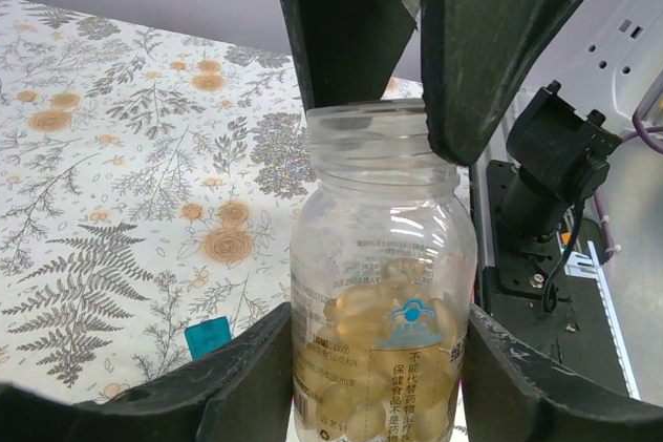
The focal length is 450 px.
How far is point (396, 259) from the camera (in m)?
0.104
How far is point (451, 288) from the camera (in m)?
0.111
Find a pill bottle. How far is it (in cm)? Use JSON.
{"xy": [383, 246], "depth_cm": 10.4}
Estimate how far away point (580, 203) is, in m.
0.417
